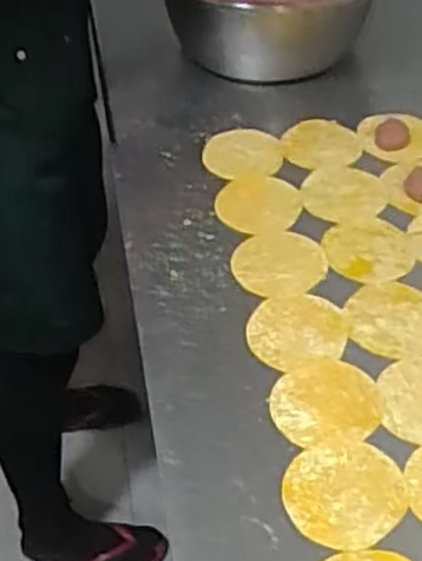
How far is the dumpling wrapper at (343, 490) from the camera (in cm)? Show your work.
Edge pixels: (280, 497), (407, 497)
True size ≈ 8.8 cm
Size in pixels = 407 − 280 = 127 px
Focal length ≈ 810 px
Depth = focal length × true size / size in pixels = 810 × 8.8 / 127 = 56.1 cm
